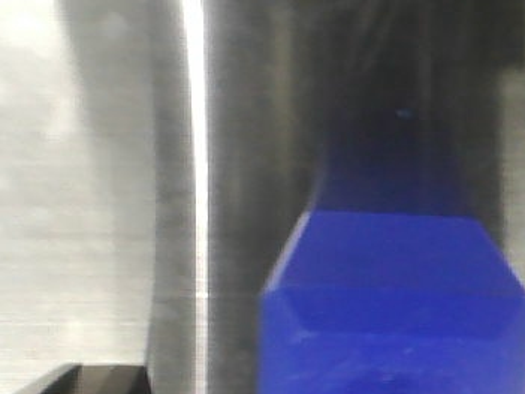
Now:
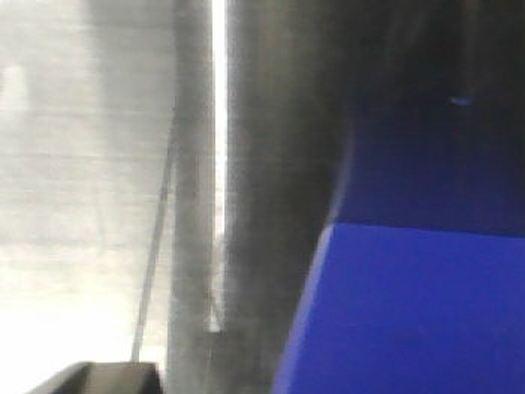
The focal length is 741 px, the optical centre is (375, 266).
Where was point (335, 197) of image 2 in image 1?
[311, 195]
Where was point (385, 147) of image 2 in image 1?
[348, 154]
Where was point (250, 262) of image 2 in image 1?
[243, 253]
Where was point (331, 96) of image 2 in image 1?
[305, 115]
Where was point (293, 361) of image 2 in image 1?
[280, 279]
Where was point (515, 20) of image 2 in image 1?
[443, 53]
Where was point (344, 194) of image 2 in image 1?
[318, 193]
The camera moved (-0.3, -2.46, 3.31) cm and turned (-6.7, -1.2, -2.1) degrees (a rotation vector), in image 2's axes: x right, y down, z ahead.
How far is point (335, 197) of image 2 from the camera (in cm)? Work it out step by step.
Match in image 1: (311, 195)
Lens distortion: small
Corrected for the turn = (311, 195) rotated by (6.7, 1.2, 2.1) degrees = (330, 104)
Shift in y = 104 − 197 = -93 px
Pixels from centre = 104 − 266 = -162 px
Depth = (focal length × move down − pixels from centre × move ahead) / shift = (741 × (-2.46) − (-162) × 3.31) / (-93) = (-1822.86 − (-536.22)) / (-93) = -1286.64 / (-93) = 13.8 cm
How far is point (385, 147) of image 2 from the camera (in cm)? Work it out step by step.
Match in image 1: (348, 154)
Lens distortion: small
Corrected for the turn = (348, 154) rotated by (6.7, 1.2, 2.1) degrees = (369, 63)
Shift in y = 63 − 147 = -84 px
Pixels from centre = 63 − 266 = -203 px
Depth = (focal length × move down − pixels from centre × move ahead) / shift = (741 × (-2.46) − (-203) × 3.31) / (-84) = (-1822.86 − (-671.93)) / (-84) = -1150.93 / (-84) = 13.7 cm
